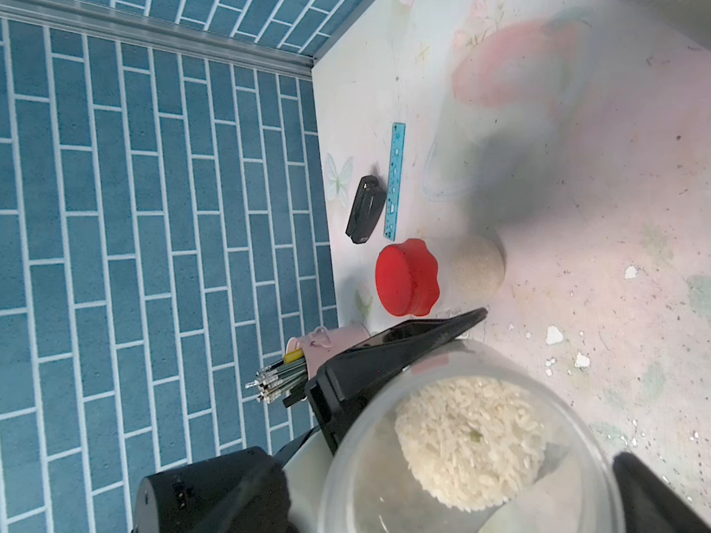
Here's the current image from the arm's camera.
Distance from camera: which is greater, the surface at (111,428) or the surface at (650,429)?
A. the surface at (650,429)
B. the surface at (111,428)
B
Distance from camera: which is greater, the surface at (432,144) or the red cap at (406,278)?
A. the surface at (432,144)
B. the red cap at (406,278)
A
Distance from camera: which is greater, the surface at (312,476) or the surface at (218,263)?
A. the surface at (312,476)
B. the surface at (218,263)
B
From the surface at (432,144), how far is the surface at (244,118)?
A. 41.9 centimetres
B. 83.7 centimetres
A
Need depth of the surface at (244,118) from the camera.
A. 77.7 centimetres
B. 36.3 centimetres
A
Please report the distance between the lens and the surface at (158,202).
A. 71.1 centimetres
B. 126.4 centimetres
A
